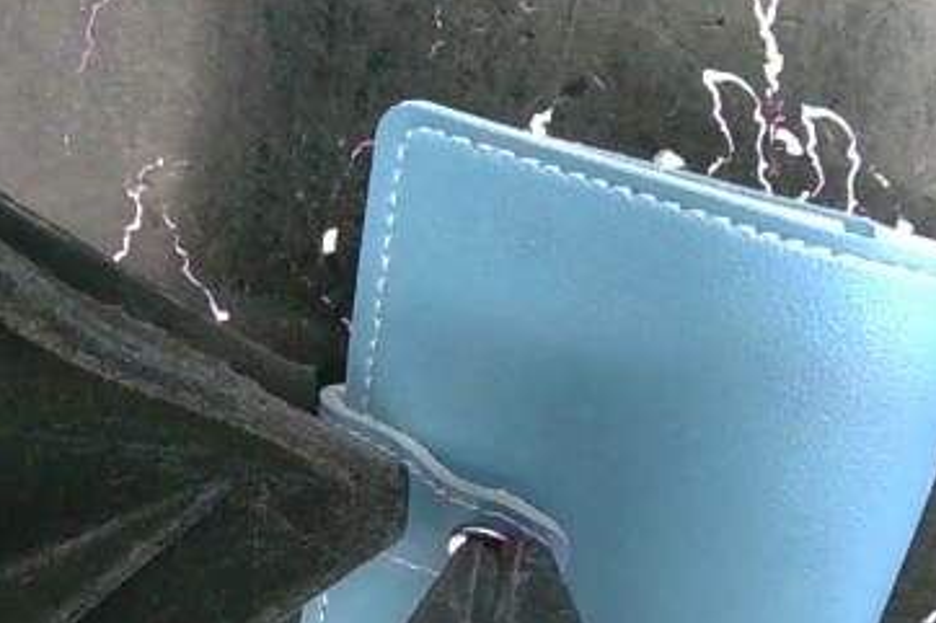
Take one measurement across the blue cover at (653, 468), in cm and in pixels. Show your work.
Physical size: about 8.2 cm
Edges: (323, 400), (916, 522)
Size in pixels = sqrt((916 - 323)^2 + (522 - 400)^2) = 605 px
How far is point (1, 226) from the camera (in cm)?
12.1
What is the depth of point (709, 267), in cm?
13.3
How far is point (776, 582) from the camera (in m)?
0.144
